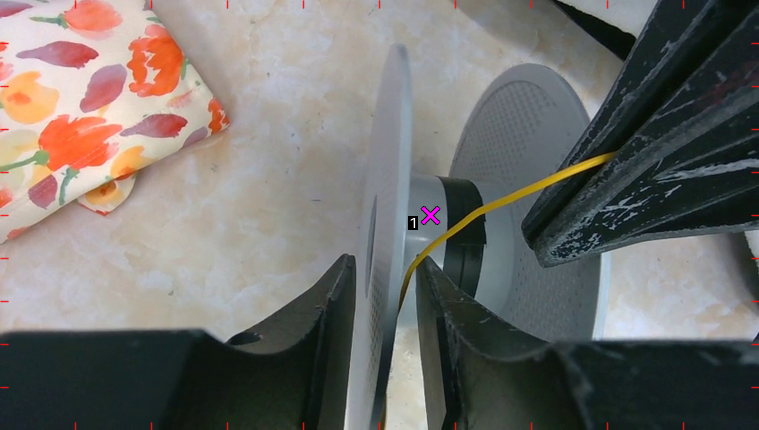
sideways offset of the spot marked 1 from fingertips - 0.8 inches right
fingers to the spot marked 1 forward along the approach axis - 1.3 inches
